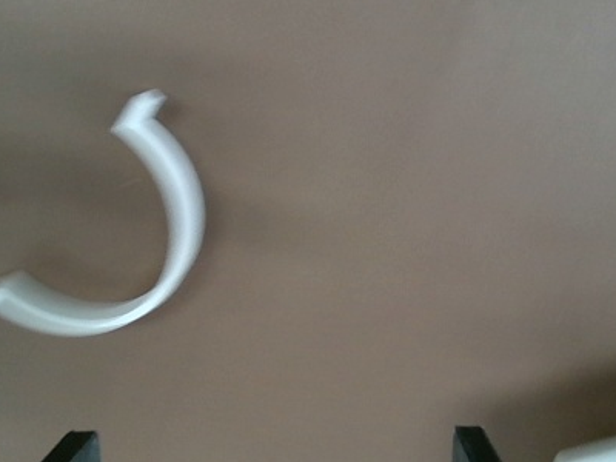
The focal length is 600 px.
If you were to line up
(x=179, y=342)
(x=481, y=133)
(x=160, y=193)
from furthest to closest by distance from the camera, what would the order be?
(x=179, y=342), (x=160, y=193), (x=481, y=133)

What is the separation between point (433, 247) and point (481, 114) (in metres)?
0.093

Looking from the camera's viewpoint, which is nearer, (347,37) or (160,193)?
(347,37)

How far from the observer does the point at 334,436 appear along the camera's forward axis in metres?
0.456

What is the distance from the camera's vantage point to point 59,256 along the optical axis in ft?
1.382

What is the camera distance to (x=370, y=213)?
39.8 centimetres

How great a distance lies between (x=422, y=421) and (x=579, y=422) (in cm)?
11.6

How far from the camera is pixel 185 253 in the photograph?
0.406 meters

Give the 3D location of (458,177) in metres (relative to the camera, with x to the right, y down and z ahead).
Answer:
(0.098, -0.035, 0.387)

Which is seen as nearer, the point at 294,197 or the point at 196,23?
the point at 196,23

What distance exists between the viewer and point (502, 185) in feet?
1.268

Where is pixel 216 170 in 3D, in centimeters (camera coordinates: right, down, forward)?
(-6.0, -4.0, 39.5)

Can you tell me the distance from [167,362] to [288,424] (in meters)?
0.103

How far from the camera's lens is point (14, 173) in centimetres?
40.3

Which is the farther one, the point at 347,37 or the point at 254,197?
the point at 254,197

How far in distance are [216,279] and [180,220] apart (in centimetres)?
5.0

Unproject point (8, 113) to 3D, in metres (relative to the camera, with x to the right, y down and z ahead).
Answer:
(-0.196, -0.077, 0.391)

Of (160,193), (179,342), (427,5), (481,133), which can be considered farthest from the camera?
(179,342)

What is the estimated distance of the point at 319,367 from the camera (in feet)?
1.436

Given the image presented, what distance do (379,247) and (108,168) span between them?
0.620 ft

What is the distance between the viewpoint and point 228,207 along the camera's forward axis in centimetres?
40.2

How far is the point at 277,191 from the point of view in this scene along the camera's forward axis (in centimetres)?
39.7

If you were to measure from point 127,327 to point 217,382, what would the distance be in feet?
0.256
